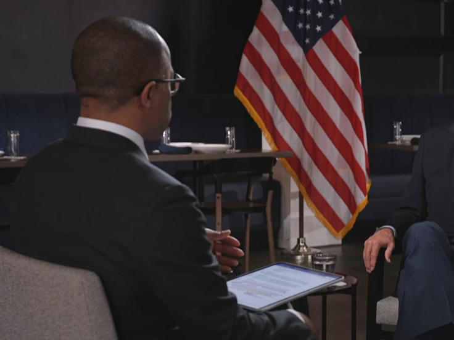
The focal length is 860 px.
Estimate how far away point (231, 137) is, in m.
5.633
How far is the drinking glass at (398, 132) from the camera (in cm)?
654.7
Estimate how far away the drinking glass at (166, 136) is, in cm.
547.9
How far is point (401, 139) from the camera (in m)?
6.451
